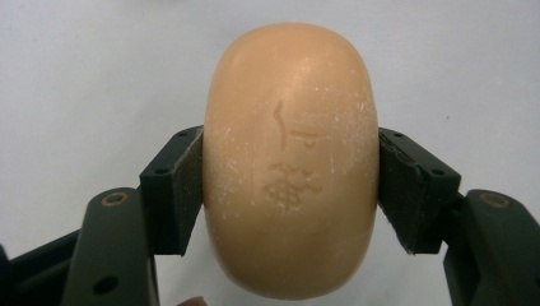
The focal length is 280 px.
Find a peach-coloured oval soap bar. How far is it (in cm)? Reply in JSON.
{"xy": [291, 138], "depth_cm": 7.3}
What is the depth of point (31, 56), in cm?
16.1
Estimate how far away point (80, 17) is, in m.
0.164
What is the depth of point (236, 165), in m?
0.076
